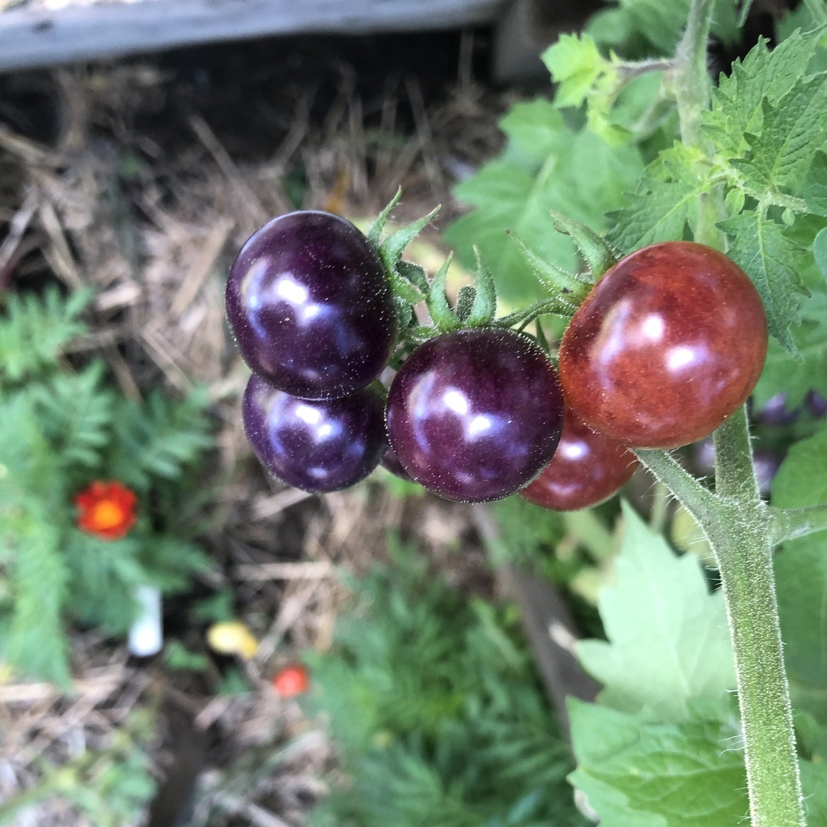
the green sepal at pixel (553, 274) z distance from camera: 15.8 cm
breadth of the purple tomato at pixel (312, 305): 2.6 cm
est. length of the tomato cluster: 7.0 cm
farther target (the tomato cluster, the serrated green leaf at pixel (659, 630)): the serrated green leaf
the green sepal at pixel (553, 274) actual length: 1.5 cm
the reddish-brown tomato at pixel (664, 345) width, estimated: 2.9 cm
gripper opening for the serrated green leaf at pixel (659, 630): 3.1 cm
